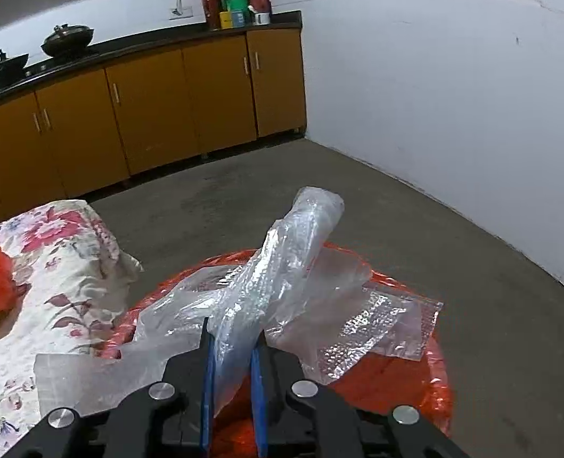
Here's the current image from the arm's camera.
[request] Estimate the camera's range to the point at (x=302, y=260). (in inches) Digits only.
[reply] 4.2
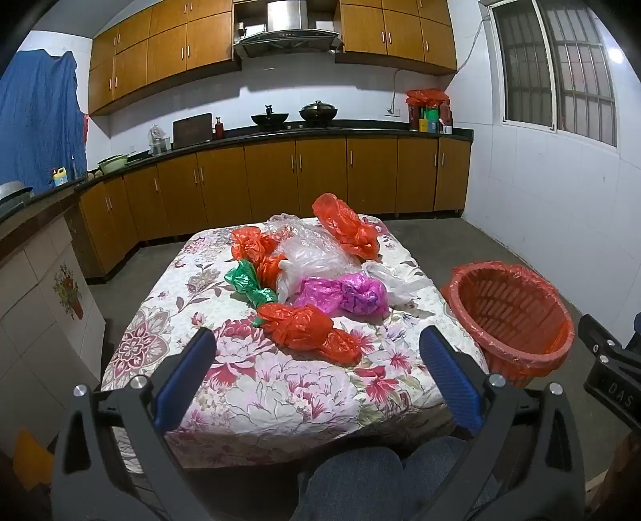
[request] Estimate the camera's range to the point at (x=140, y=273). (in inches) Digits only.
[reply] 57.5
